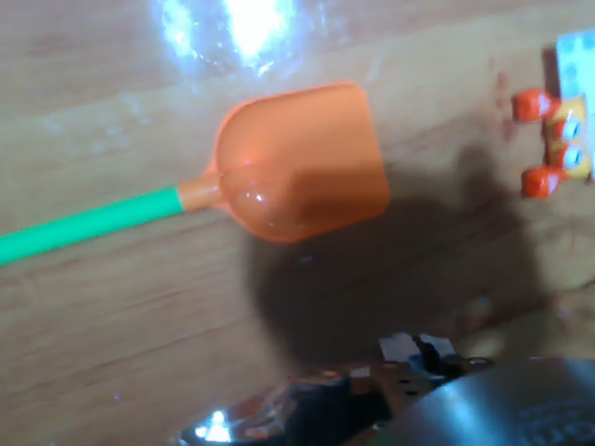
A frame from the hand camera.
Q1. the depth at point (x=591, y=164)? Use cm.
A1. About 38.5 centimetres from the camera.

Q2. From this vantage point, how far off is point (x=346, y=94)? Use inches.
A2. 14.3 inches, roughly.

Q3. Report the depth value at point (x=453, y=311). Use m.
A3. Its depth is about 0.441 metres.

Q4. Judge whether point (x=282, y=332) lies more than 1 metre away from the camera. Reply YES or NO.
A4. NO

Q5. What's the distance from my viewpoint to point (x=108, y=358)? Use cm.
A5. The depth is 43.8 centimetres.

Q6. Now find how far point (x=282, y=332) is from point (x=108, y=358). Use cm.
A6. Looks like 13.5 centimetres.

